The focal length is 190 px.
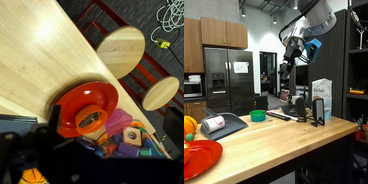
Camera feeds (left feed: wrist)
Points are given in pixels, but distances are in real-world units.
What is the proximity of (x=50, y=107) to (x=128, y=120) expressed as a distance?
0.343 metres

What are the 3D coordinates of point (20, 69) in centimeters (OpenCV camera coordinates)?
(-17.2, -5.5, 44.1)

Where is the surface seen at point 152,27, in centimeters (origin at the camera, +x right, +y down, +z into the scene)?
(63.0, -66.6, 199.5)

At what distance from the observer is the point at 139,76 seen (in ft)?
6.965

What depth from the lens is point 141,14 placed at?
5.967ft

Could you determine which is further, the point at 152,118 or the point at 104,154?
the point at 152,118

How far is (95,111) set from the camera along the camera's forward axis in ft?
2.024

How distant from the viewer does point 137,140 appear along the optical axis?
32.52 inches

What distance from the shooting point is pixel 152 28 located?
1997 mm

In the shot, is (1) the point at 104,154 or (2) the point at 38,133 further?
(1) the point at 104,154

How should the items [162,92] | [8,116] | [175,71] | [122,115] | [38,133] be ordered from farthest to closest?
[175,71] > [162,92] > [122,115] > [8,116] > [38,133]

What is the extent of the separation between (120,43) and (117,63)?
130 mm

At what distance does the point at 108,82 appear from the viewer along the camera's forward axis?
619 millimetres

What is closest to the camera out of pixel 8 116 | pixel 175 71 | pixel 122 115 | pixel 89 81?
pixel 8 116

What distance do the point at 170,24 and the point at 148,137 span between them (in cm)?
164.1

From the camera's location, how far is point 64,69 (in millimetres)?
500

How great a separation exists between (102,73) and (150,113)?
2.401m

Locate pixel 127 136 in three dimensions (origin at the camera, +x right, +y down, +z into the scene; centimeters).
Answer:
(15.1, 19.3, 81.6)

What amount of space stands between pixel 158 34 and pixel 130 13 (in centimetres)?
50.1

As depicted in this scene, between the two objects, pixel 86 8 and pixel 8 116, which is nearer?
pixel 8 116

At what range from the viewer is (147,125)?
0.952 m

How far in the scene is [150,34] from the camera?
2.037 metres

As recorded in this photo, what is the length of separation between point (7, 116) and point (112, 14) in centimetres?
95.9
